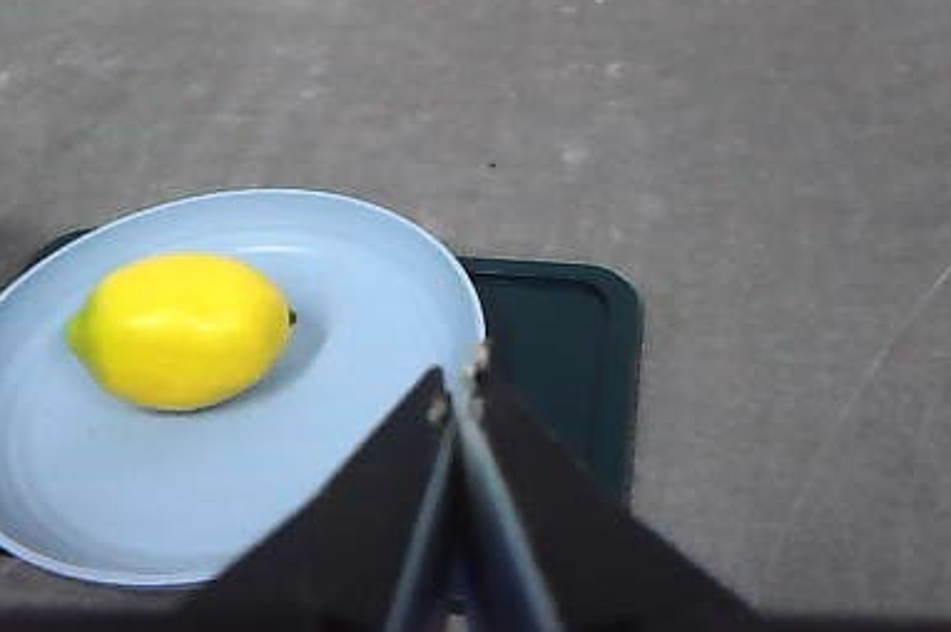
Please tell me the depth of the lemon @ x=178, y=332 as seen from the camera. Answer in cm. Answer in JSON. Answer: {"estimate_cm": 39.2}
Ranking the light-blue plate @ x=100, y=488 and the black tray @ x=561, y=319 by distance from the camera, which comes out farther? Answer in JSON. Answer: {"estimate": "black tray"}
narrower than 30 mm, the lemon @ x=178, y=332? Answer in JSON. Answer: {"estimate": false}
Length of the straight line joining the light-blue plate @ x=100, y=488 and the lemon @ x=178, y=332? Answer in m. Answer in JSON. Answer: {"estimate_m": 0.061}
